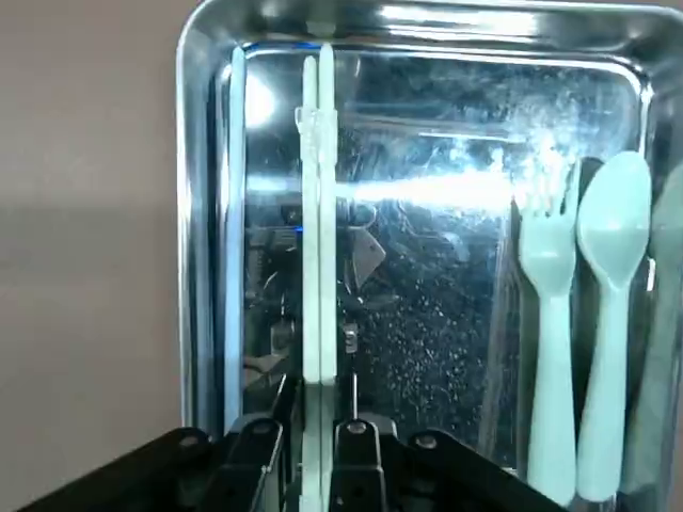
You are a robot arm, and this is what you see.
**Question:** How far apart, point to point, are the surface at [393, 372] and the surface at [95, 155]?
**Answer:** It's about 15.4 cm.

**Question:** Give the depth of the surface at [512, 463] relative to the camera.
**Answer:** I'd say 18.8 cm.

**Question:** How far is it from the surface at [9, 307] over to the surface at [512, 463]?
**Answer:** Around 22.9 cm.

